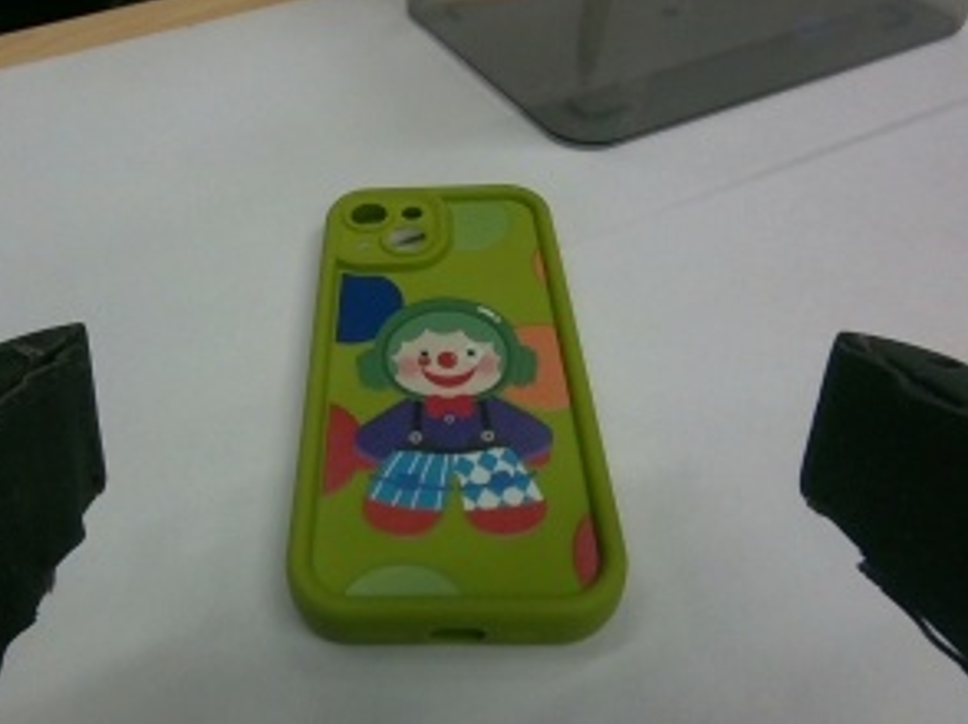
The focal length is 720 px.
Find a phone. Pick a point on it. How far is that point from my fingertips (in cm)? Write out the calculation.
Where the fingertips would meet: at (446, 377), depth ~ 11.4 cm
Phone: at (456, 534), depth ~ 16.4 cm
Forward = object depth - fingertip depth = 16.4 - 11.4 = 5.0 cm
Right of the fingertips ~ 0.7 cm
Down from the fingertips ~ 3.9 cm
Straight-line distance = sqrt(forward**2 + right**2 + down**2) = sqrt(5.0**2 + 0.7**2 + 3.9**2) = 6.4 cm
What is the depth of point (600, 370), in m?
0.209
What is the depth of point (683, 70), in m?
0.271
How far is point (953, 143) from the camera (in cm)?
27.5
